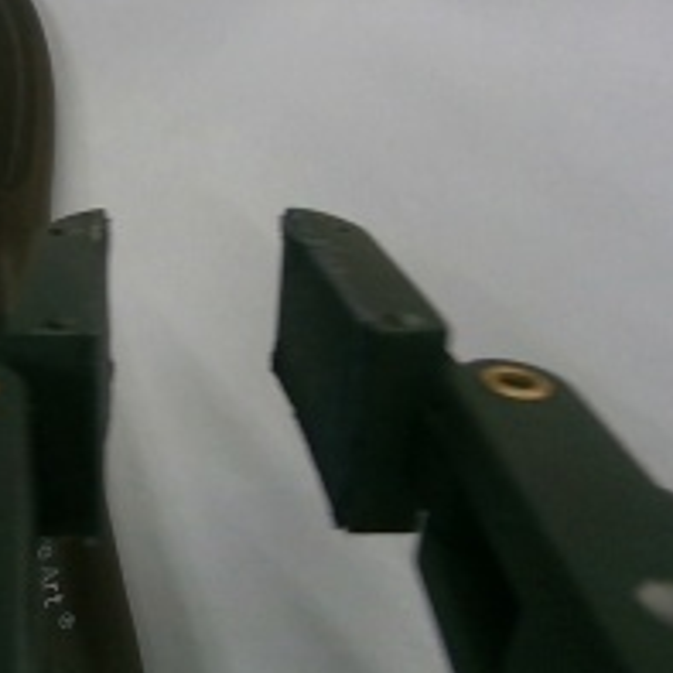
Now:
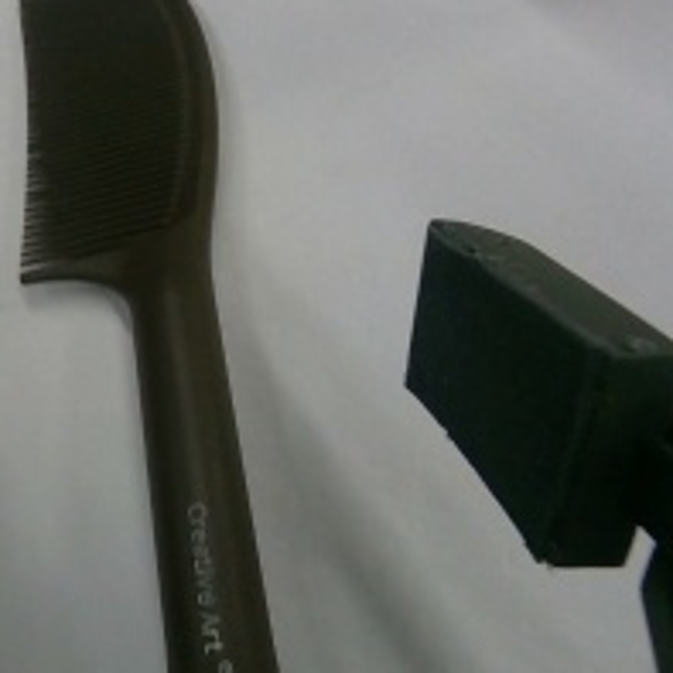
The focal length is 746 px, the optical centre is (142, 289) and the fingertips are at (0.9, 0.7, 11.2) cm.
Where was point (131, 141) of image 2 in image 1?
out of view
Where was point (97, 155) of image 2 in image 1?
out of view
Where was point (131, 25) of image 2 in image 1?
out of view
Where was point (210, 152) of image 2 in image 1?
[46, 123]
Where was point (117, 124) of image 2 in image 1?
out of view
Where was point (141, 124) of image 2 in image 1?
out of view
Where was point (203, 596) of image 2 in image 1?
[43, 550]
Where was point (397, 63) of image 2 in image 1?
[229, 20]
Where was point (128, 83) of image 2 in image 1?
out of view
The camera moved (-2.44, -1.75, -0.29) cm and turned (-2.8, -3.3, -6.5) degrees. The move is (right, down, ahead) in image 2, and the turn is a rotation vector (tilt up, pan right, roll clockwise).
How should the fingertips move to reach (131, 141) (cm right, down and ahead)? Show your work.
In image 1: out of view, so can't triangulate
Depth by eye: about 18.6 cm
Right of the camera = (x - centre x) * depth / focal length = (131 - 142) * 18.6 / 746 = -0.3 cm
Down from the camera = (y - centre y) * depth / focal length = (141 - 289) * 18.6 / 746 = -3.7 cm
From the fingertips = (right, down, depth) - fingertips = (-0.3, -3.7, 18.6) - (0.9, 0.7, 11.2) = (-1.2, -4.4, 7.4) cm
Is that point where the fingertips would close? no
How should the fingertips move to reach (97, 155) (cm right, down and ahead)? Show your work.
In image 1: out of view, so can't triangulate
Depth by eye: about 18.8 cm
Right of the camera = (x - centre x) * depth / focal length = (97 - 142) * 18.8 / 746 = -1.1 cm
Down from the camera = (y - centre y) * depth / focal length = (155 - 289) * 18.8 / 746 = -3.4 cm
From the fingertips = (right, down, depth) - fingertips = (-1.1, -3.4, 18.8) - (0.9, 0.7, 11.2) = (-2.0, -4.1, 7.6) cm
Is that point where the fingertips would close? no
